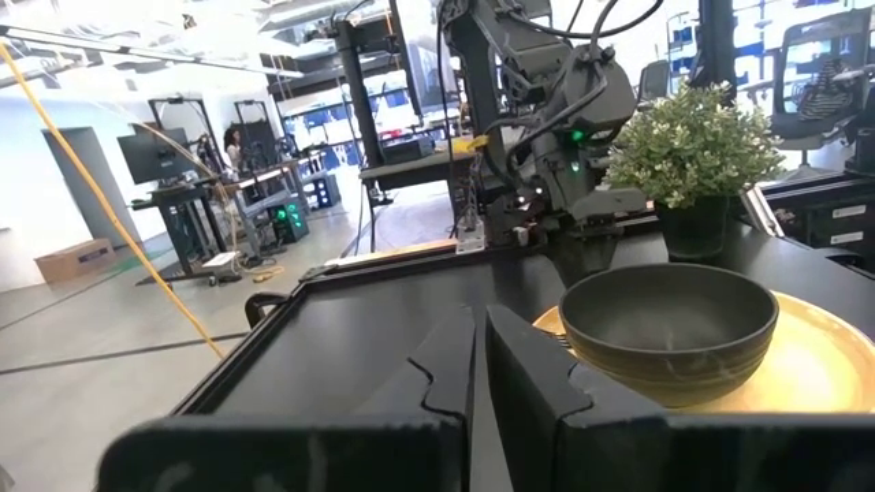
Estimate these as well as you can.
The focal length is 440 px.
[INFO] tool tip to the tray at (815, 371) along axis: 180 mm
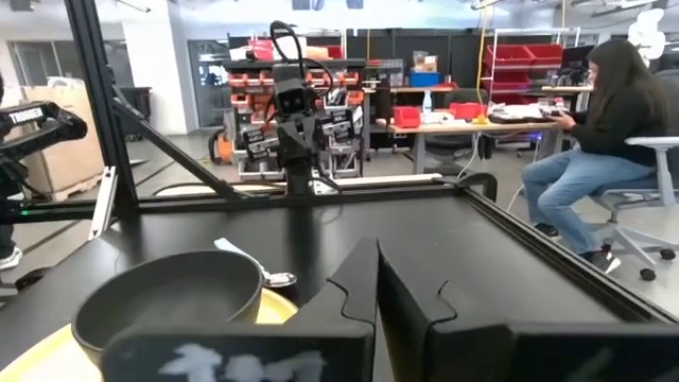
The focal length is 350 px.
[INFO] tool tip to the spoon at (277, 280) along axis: 286 mm
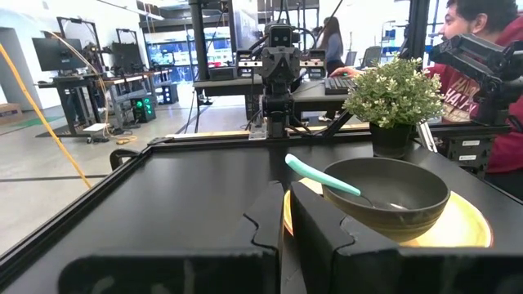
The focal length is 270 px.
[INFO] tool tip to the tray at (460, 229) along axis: 182 mm
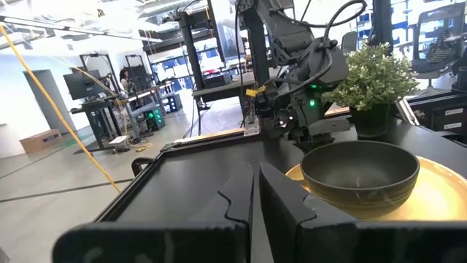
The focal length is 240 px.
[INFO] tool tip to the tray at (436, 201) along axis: 172 mm
